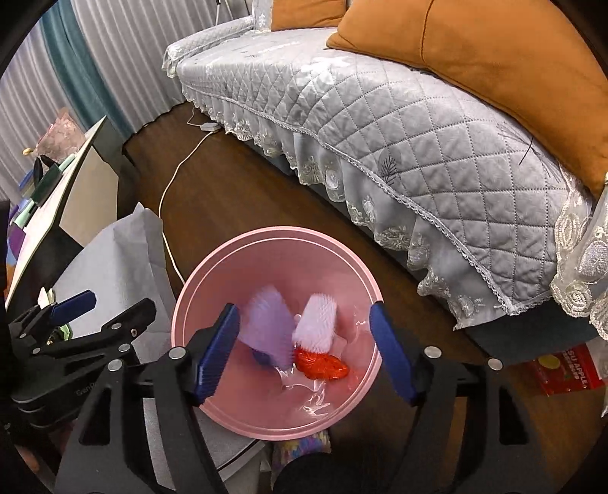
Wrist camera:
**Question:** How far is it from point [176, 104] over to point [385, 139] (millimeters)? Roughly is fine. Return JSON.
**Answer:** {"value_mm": 2183}

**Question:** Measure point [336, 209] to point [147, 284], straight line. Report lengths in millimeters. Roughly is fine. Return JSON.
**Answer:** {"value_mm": 508}

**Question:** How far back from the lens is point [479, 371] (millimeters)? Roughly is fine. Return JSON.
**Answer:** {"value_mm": 61}

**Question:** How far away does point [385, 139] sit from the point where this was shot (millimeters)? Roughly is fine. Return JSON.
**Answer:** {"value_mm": 253}

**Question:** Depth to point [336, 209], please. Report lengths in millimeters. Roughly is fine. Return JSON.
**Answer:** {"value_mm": 647}

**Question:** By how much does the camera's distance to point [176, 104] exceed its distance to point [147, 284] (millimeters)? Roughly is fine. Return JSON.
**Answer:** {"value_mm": 1282}

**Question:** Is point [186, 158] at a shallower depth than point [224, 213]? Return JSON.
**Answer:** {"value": false}

